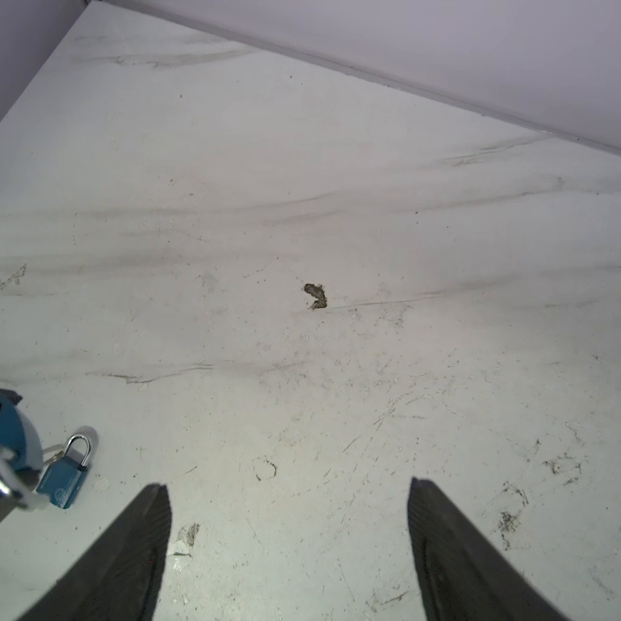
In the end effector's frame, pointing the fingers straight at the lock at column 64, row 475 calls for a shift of 21.1 centimetres to the left and 20.7 centimetres down.
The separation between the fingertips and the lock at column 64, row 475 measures 34.2 centimetres.
